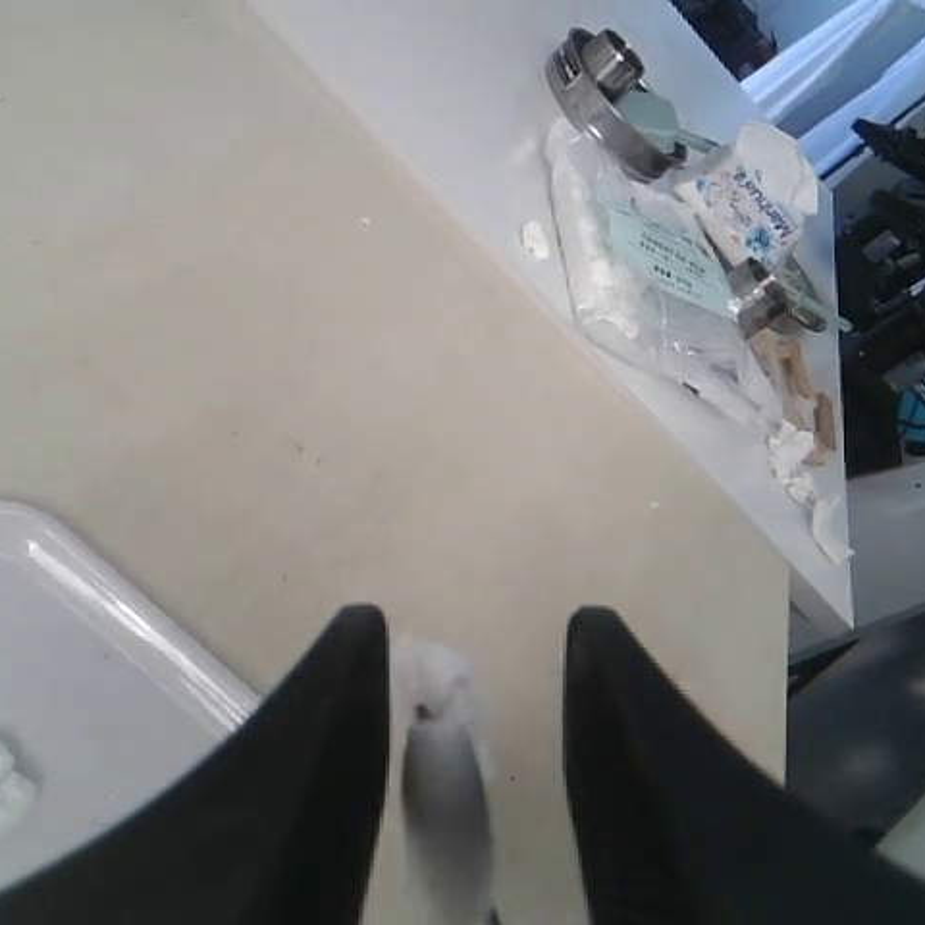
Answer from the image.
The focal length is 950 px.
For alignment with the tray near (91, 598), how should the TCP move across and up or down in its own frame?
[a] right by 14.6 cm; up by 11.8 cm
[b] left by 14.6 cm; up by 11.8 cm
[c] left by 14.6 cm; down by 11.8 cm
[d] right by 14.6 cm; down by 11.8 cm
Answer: c
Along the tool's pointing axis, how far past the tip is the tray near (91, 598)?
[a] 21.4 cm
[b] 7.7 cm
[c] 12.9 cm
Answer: a
